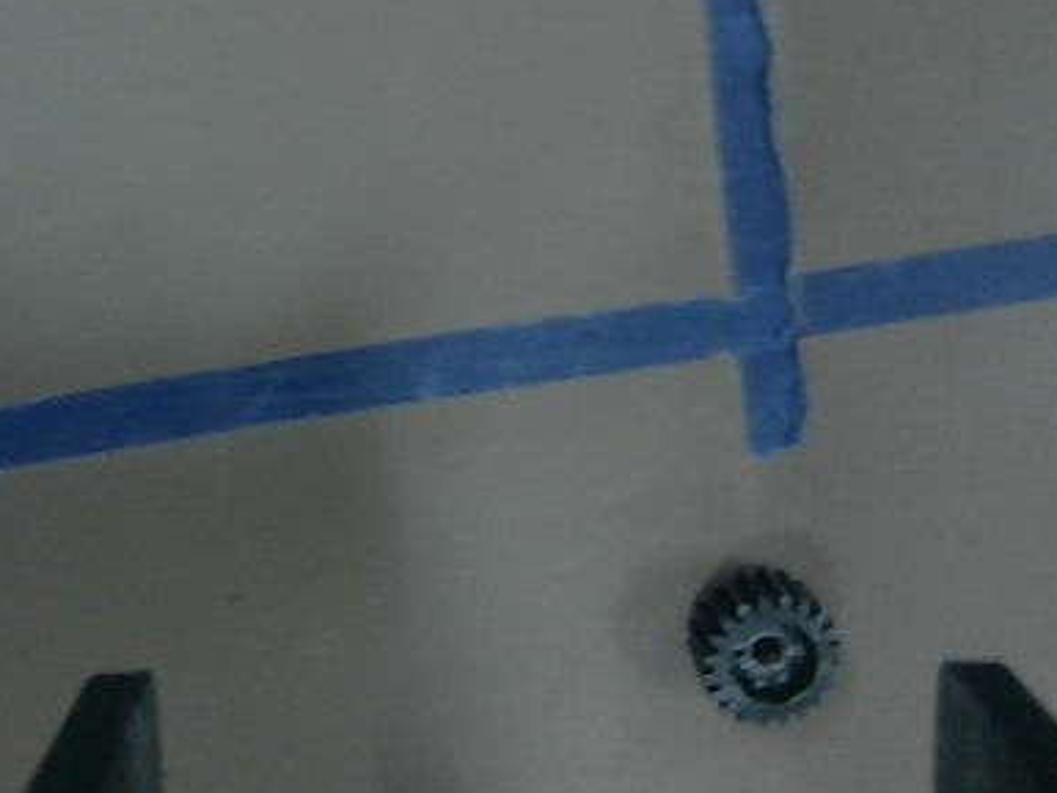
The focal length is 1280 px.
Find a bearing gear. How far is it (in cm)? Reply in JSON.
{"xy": [766, 645], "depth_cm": 19.8}
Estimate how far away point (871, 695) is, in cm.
20.5
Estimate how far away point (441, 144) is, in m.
0.19
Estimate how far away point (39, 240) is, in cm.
18.8
